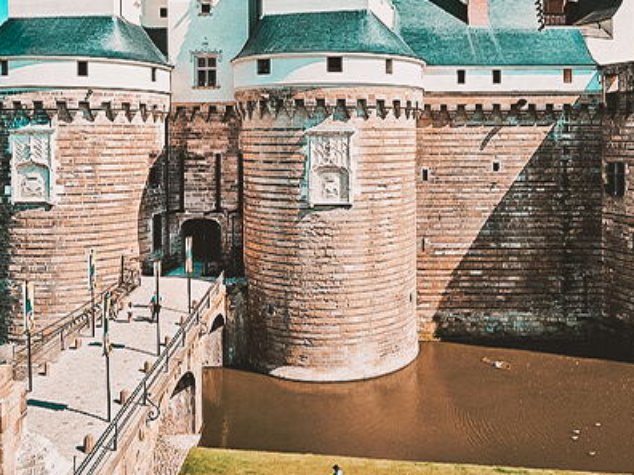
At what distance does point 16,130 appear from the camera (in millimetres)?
23029

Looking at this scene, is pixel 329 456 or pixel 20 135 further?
pixel 20 135

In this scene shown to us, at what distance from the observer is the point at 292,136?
73.8ft

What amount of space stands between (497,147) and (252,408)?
42.8 feet

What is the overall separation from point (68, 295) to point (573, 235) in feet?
60.8

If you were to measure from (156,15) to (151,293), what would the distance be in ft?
35.9

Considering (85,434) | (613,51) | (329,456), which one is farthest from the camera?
(613,51)

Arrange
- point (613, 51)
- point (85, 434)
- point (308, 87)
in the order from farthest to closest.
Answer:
point (613, 51) → point (308, 87) → point (85, 434)

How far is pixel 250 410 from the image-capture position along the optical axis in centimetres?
2154

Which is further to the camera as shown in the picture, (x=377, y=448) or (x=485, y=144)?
(x=485, y=144)

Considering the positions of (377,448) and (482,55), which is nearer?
(377,448)

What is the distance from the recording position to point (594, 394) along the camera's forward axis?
2181cm

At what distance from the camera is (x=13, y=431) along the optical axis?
10.8 m

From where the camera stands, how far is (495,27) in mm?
26307

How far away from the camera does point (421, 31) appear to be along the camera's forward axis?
26.4 m

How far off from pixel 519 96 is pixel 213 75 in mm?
11843

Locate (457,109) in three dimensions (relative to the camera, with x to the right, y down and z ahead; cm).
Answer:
(539, -494, 2559)

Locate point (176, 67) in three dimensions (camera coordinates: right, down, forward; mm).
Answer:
(-5417, -6645, 26400)

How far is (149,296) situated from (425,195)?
1069cm

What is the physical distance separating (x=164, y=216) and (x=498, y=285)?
1325 centimetres

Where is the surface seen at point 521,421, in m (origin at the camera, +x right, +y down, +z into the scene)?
(5.90, 5.20, 20.21)

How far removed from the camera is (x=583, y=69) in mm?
25103

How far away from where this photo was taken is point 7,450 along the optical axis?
34.4 ft
